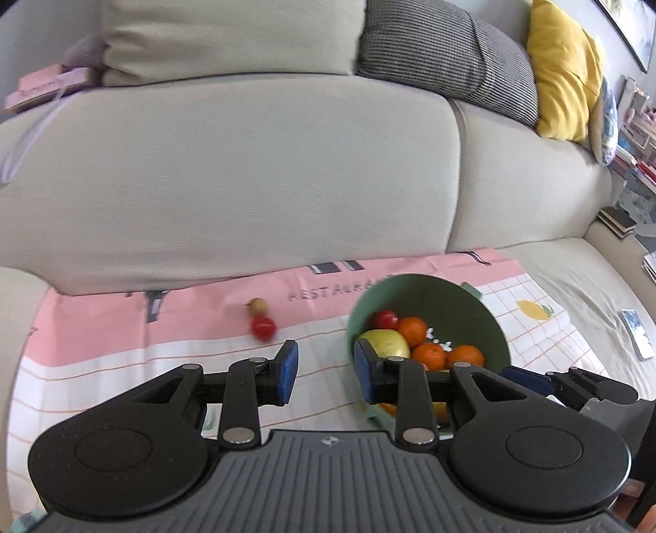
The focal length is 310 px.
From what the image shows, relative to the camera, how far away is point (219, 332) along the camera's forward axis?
1.167ft

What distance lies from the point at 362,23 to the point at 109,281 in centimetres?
59.2

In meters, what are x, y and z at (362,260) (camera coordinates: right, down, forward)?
(0.055, -0.021, 0.522)

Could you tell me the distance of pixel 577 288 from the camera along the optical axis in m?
0.525

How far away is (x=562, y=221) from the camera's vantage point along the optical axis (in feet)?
2.391

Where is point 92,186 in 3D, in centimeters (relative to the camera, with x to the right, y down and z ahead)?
(-32.6, -11.8, 31.3)

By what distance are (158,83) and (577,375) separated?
0.596m

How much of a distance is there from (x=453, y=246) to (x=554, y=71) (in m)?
0.563

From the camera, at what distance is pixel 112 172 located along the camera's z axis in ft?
1.049

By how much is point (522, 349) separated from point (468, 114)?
448 mm

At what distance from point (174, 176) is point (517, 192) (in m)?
0.687

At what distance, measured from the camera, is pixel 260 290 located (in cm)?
41.9

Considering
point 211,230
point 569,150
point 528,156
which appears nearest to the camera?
point 211,230

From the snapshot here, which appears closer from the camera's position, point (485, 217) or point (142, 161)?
point (142, 161)

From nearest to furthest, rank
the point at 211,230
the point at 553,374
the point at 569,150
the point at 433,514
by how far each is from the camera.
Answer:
1. the point at 433,514
2. the point at 553,374
3. the point at 211,230
4. the point at 569,150

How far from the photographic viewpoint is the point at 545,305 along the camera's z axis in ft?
1.537

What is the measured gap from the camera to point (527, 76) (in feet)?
1.622

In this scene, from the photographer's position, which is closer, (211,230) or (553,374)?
(553,374)

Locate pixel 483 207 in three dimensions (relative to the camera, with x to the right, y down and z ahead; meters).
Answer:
(0.320, -0.136, 0.576)

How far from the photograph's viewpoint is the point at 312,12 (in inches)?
13.17

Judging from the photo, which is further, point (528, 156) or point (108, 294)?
point (528, 156)

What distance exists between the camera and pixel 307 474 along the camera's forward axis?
1.94 inches

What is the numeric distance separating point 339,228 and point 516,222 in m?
0.465
